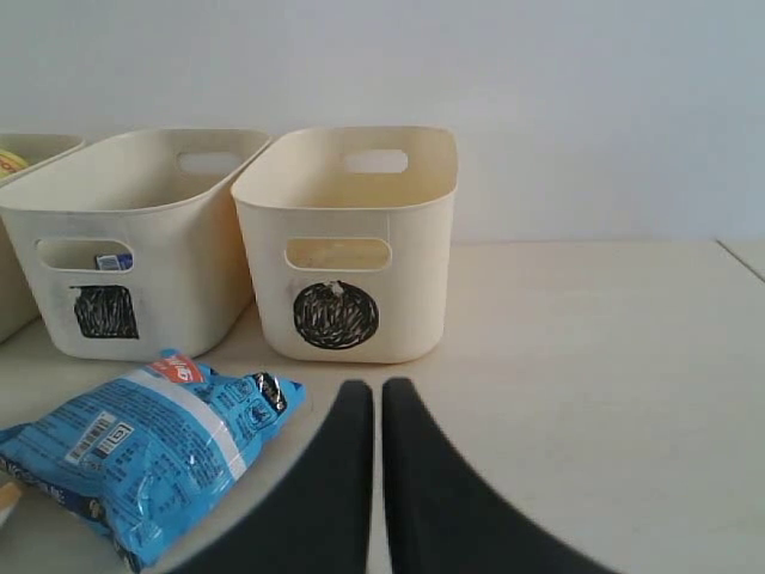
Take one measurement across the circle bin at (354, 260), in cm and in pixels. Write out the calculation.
Physical size ≈ 15.6 cm
Opposite edges: (245, 245), (448, 245)
Size in pixels = 448 - 245 = 203 px
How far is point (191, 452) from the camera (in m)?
0.34
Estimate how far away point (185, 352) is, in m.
0.49
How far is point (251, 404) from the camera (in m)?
0.38
